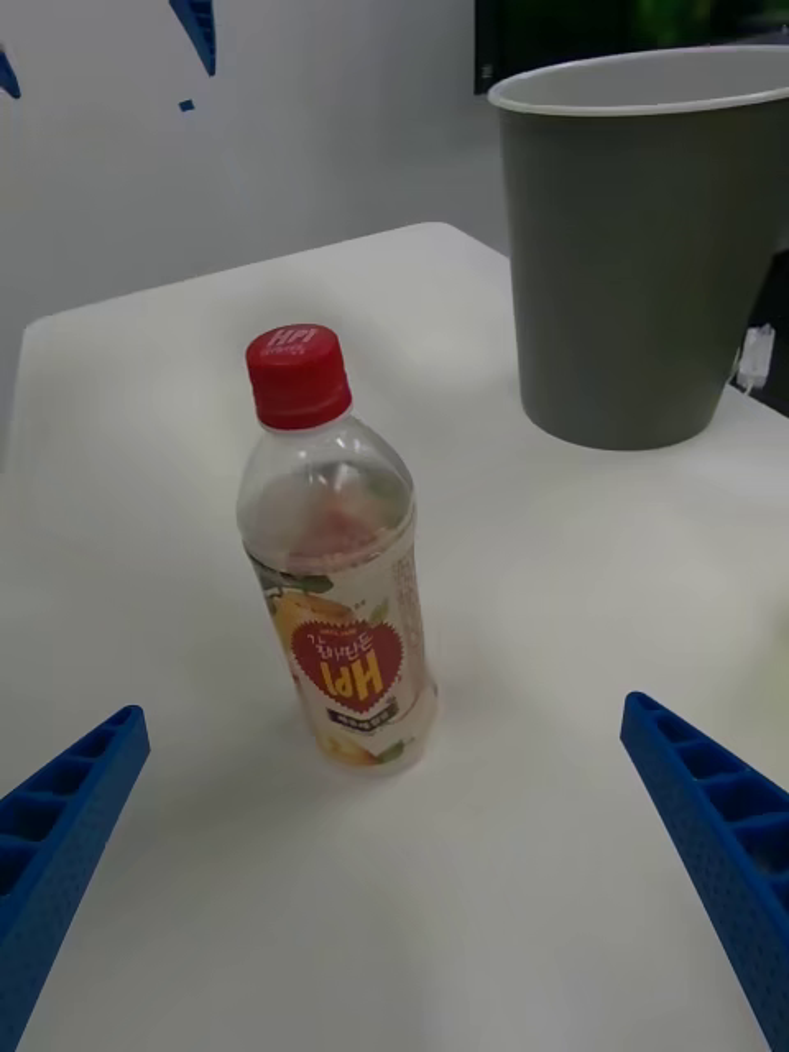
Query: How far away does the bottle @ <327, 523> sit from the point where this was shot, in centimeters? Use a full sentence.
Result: In this image, the depth of the bottle @ <327, 523> is roughly 21.5cm.
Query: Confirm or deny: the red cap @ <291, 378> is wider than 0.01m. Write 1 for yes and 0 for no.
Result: 1
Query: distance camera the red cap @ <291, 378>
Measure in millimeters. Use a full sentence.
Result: The distance from the camera to the red cap @ <291, 378> is 193mm.
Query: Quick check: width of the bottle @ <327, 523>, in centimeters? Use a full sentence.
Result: The bottle @ <327, 523> is approximately 5.9cm in width.
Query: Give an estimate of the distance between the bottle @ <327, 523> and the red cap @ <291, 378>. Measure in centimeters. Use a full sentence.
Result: distance from the bottle @ <327, 523> to the red cap @ <291, 378> is roughly 4.9cm
